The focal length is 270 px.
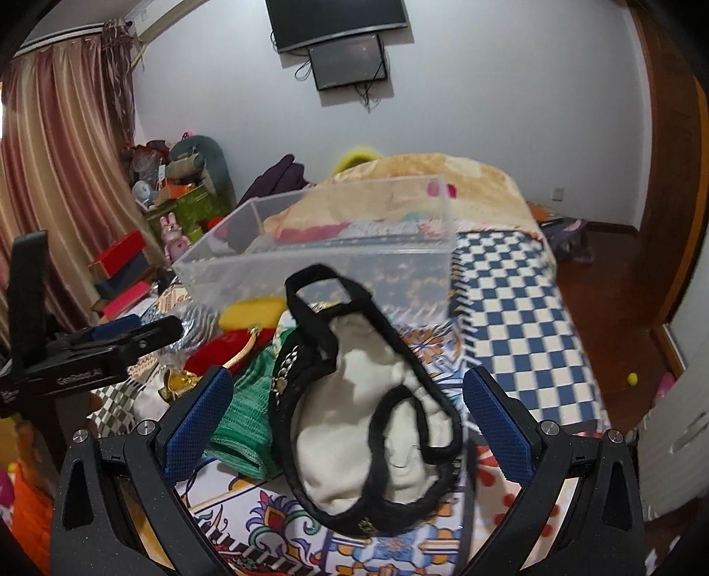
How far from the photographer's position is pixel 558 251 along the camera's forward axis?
111.9cm

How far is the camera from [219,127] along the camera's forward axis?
1.455 metres

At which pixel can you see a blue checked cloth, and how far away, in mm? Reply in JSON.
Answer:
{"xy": [523, 319], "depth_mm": 188}

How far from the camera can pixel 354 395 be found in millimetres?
143

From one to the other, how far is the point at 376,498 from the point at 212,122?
6.755 feet

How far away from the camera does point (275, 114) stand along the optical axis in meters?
1.378

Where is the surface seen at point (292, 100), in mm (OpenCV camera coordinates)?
(-319, -1149, 1309)

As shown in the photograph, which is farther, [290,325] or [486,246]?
[486,246]

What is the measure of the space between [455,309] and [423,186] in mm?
147

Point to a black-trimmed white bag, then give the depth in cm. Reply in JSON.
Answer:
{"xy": [359, 412], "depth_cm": 14.0}

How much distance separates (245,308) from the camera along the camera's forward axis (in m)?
0.228

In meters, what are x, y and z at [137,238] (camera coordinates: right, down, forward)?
(-0.958, -0.258, 0.967)

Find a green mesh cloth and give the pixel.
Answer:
[248, 412]

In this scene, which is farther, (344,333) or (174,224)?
(174,224)

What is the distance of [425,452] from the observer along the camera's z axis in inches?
4.32

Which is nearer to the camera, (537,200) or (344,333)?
(344,333)

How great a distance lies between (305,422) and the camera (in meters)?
0.134

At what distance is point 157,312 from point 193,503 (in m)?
0.298

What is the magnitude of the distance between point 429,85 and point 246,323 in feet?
5.138

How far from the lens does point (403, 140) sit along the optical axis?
54.03 inches
